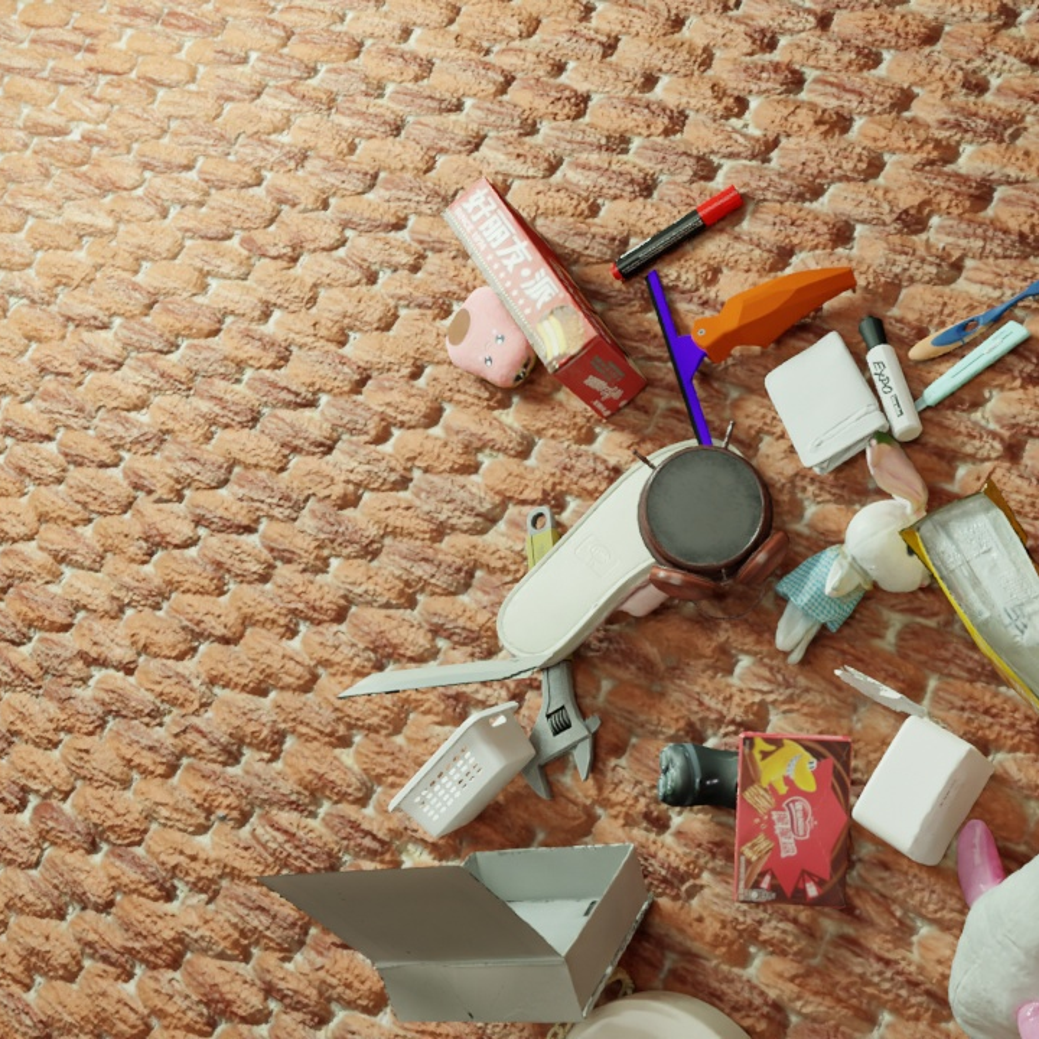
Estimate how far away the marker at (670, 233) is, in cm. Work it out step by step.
Opposite edges: (613, 276), (740, 193)
Real size across the line of sight ≈ 14.8 cm
Apparent size = √((740 - 613)² + (276 - 193)²) = 152 px
Focal length ≈ 1320 px
Distance = focal length × real size / apparent size = 1320 × 14.8 / 152 = 128.5 cm
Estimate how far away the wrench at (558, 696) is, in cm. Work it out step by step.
Opposite edges: (549, 508), (545, 799)
Real size across the line of sight ≈ 26.6 cm
Apparent size = √((549 - 545)² + (799 - 508)²) = 291 px
Distance = focal length × real size / apparent size = 1320 × 26.6 / 291 = 120.7 cm
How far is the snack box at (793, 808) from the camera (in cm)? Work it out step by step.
Opposite edges: (792, 734), (792, 904)
Real size across the line of sight ≈ 13.5 cm
Apparent size = 904 - 734 = 170 px
Distance = focal length × real size / apparent size = 1320 × 13.5 / 170 = 104.8 cm
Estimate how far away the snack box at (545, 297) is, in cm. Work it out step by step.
Opposite edges: (464, 189), (621, 408)
Real size across the line of sight ≈ 25.8 cm
Apparent size = √((621 - 464)² + (408 - 189)²) = 269 px
Distance = focal length × real size / apparent size = 1320 × 25.8 / 269 = 126.6 cm
